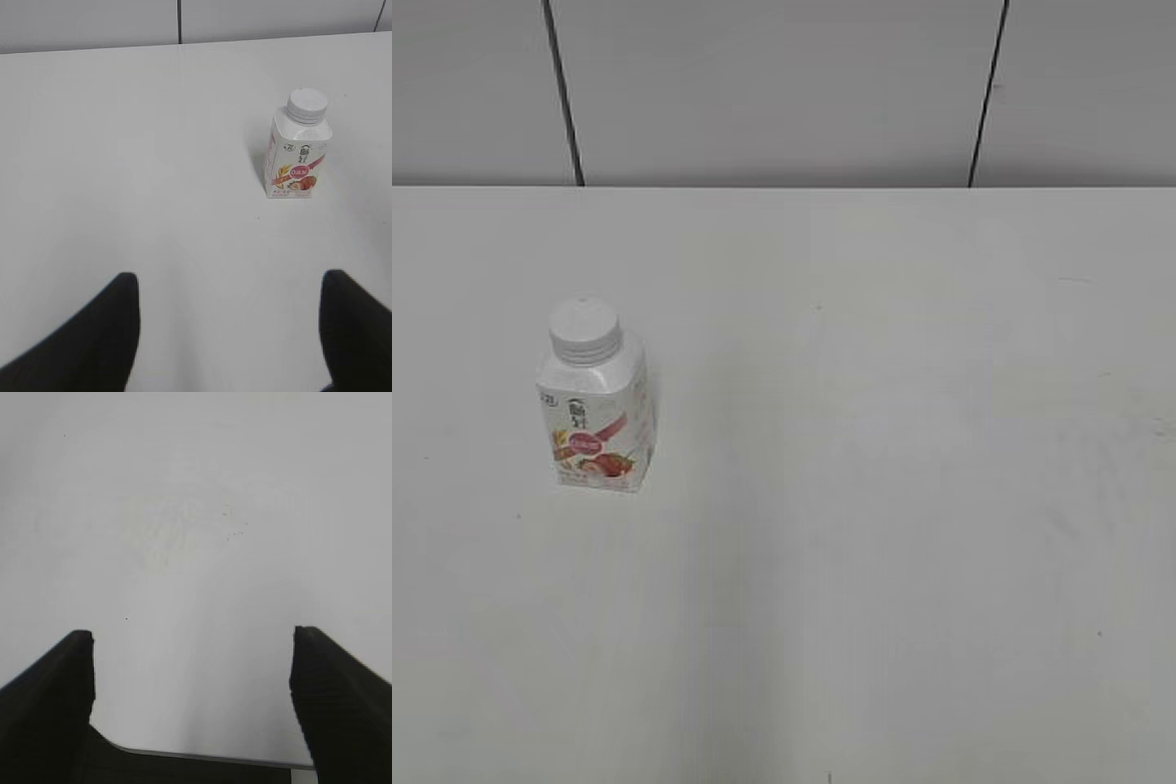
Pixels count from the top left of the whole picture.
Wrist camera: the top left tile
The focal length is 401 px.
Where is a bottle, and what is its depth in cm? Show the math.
Position in the image: (296, 150)
Edge pixels: (269, 139), (325, 149)
Apparent size = sqrt((325 - 269)^2 + (149 - 139)^2) = 57 px
Real size ≈ 5.7 cm
Distance = focal length * real size / apparent size = 401 * 5.7 / 57 = 40.1 cm
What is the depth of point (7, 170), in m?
0.471
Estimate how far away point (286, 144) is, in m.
0.388
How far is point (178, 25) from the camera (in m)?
0.682
